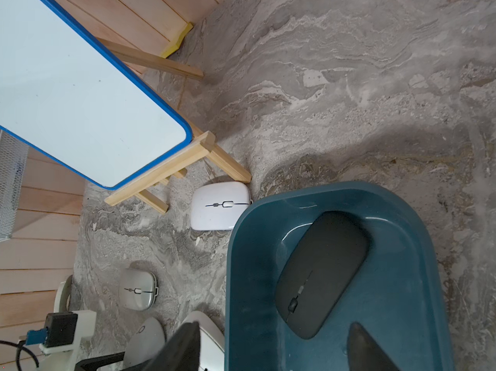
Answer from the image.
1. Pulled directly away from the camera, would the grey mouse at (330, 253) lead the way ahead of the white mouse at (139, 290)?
no
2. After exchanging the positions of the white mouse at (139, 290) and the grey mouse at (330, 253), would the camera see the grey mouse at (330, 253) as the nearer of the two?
no
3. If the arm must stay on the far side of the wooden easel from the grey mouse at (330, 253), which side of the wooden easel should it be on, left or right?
left
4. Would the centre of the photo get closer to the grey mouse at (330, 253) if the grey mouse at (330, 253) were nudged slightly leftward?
yes
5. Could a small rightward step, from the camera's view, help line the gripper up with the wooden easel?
no
